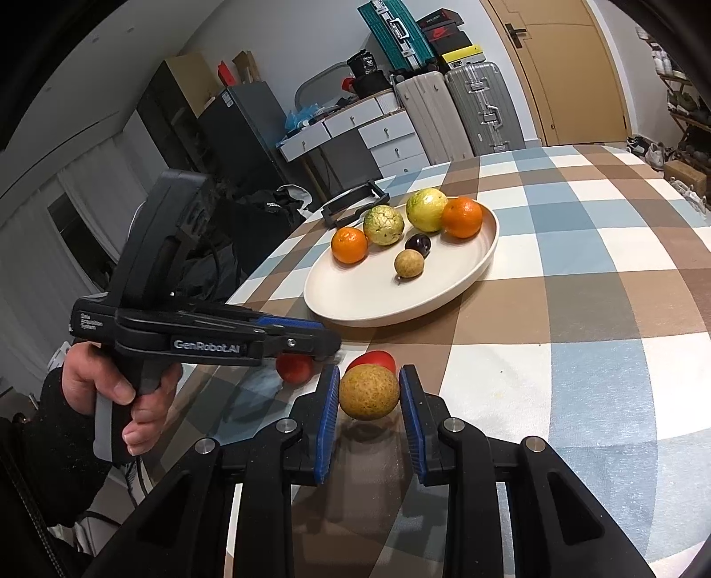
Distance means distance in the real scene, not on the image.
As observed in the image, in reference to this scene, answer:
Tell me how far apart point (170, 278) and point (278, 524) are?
0.157 meters

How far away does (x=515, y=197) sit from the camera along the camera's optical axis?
0.280 meters

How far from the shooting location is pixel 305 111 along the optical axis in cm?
175.8

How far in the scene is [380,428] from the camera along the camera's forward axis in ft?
0.498

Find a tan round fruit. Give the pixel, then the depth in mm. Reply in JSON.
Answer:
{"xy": [368, 391], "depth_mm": 113}

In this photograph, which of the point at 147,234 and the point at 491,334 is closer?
the point at 147,234

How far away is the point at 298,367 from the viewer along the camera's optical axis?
0.195m

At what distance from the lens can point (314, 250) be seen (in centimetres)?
41.8

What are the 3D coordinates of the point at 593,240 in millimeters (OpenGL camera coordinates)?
(196, 59, -172)

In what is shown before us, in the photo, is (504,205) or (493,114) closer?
(504,205)

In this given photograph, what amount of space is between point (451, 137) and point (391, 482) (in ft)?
5.850

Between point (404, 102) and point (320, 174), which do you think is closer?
point (404, 102)

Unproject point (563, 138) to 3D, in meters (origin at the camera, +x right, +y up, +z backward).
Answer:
(1.547, 1.340, -1.429)

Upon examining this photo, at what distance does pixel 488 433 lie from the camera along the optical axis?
120 mm

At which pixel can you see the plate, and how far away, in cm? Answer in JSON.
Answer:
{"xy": [355, 303], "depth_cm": 25.4}

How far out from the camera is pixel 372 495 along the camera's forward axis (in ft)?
0.395

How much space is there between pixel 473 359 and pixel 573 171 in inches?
13.28

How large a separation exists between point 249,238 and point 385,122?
4.217 feet

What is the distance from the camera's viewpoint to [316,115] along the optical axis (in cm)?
170.3
